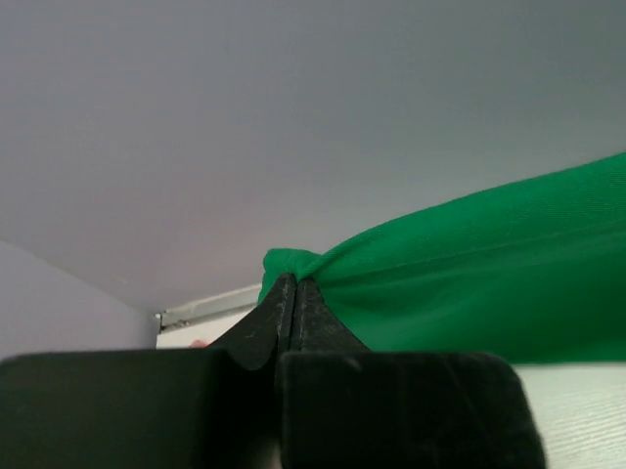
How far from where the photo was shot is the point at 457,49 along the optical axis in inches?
12.49

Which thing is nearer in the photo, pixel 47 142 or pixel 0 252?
pixel 47 142

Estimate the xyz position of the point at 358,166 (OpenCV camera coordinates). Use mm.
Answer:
(47, -80, 419)

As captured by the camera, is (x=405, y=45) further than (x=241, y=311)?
No

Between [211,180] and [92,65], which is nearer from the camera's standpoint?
[92,65]

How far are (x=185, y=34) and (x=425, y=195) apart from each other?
32.2 centimetres

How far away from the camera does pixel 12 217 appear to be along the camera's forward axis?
411mm

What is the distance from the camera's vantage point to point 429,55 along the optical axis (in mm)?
319

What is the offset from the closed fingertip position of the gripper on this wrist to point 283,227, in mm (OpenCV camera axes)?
(-36, -33, 342)

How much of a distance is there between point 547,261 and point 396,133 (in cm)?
25.5

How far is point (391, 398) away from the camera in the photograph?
31 mm

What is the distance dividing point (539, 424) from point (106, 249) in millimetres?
543

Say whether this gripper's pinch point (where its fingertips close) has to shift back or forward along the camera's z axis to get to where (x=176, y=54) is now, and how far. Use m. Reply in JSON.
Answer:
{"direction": "forward", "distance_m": 0.142}

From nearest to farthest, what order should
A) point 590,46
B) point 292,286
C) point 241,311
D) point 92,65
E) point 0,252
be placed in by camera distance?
point 292,286, point 92,65, point 590,46, point 0,252, point 241,311

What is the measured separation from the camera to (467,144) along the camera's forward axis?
412 millimetres

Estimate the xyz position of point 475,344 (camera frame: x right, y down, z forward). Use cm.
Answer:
(7.0, 4.5, 16.6)

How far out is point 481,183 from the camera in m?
0.47

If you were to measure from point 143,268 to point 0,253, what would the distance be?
0.16 metres

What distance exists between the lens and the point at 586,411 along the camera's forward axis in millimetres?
397

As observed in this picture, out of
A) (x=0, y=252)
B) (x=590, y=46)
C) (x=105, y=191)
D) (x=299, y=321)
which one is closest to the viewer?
(x=299, y=321)

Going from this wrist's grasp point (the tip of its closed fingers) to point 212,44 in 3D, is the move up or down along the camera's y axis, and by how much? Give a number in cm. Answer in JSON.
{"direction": "up", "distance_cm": 16.5}

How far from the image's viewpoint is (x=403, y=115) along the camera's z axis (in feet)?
1.21

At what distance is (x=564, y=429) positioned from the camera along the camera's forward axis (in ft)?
1.30

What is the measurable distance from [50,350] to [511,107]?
587mm

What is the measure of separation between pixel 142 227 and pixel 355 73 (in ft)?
0.99

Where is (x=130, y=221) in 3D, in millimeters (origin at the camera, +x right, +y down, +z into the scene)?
(-215, -22, 443)

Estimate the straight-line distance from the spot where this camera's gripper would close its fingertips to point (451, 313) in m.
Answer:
0.07
